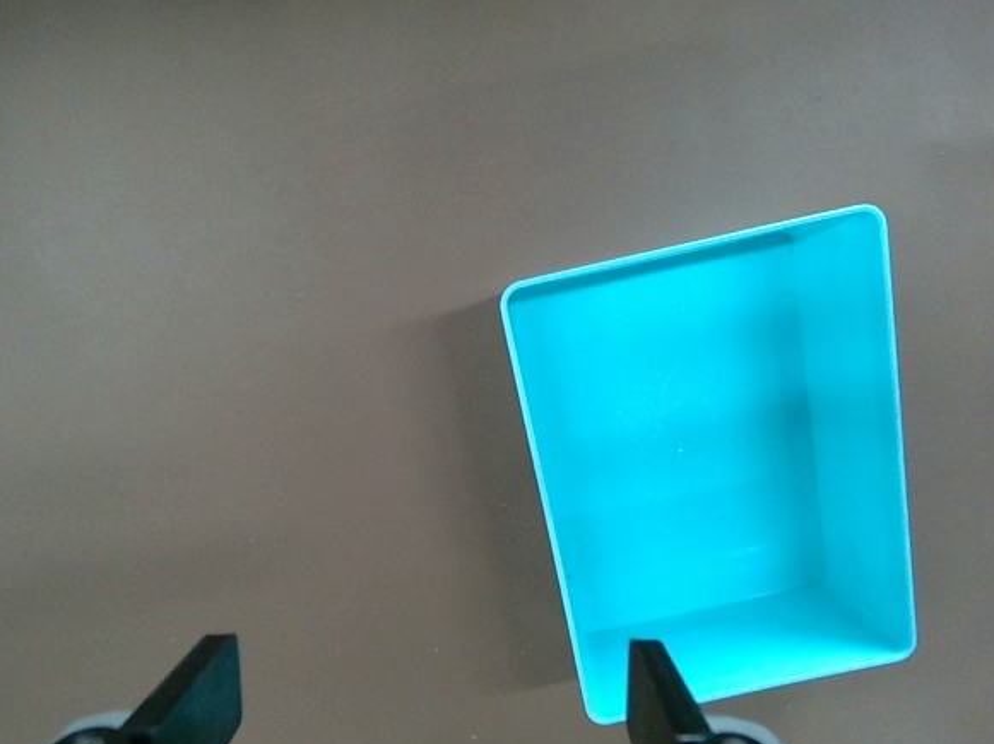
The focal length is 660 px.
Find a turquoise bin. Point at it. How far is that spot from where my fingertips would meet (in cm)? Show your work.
Where the fingertips would meet: at (439, 654), depth: about 16.4 cm
Turquoise bin: at (709, 380), depth: about 52.0 cm
Ahead = object depth - fingertip depth = 52.0 - 16.4 = 35.6 cm
Right of the fingertips: about 18.9 cm
Down from the fingertips: about -8.5 cm
Straight-line distance = sqrt(ahead^2 + right^2 + down^2) = sqrt(35.6^2 + 18.9^2 + (-8.5)^2) = 41.2 cm
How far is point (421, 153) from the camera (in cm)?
47.7
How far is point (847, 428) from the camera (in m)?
0.481
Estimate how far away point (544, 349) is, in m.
0.511
